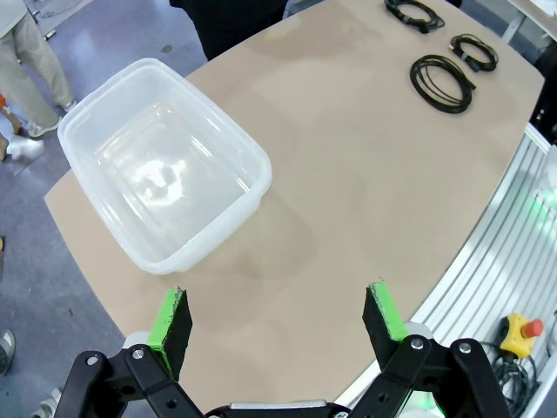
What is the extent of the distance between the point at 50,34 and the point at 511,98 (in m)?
3.45

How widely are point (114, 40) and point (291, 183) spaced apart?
2.33 metres

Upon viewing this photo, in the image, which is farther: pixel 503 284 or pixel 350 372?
pixel 503 284

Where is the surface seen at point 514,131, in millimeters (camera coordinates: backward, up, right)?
(-554, 189, 537)

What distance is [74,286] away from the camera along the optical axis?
1313mm

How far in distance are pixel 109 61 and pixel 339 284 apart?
2273 mm

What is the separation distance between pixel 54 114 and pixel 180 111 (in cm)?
174.5

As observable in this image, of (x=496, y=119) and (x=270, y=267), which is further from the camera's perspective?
(x=496, y=119)

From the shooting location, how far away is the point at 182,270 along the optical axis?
448 millimetres

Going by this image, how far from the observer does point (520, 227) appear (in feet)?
2.06

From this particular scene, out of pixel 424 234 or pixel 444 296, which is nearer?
pixel 424 234

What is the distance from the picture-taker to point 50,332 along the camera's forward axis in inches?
47.83

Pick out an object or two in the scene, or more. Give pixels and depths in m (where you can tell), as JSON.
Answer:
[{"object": "clear plastic bin", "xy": [239, 209]}, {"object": "table", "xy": [348, 173], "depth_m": 0.508}]

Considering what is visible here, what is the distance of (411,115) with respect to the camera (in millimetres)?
556

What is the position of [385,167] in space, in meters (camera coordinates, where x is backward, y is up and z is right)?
(-0.513, 0.079, 0.185)

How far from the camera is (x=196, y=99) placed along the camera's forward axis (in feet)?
1.40

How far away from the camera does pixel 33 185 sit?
1516 millimetres

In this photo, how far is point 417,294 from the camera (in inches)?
17.22
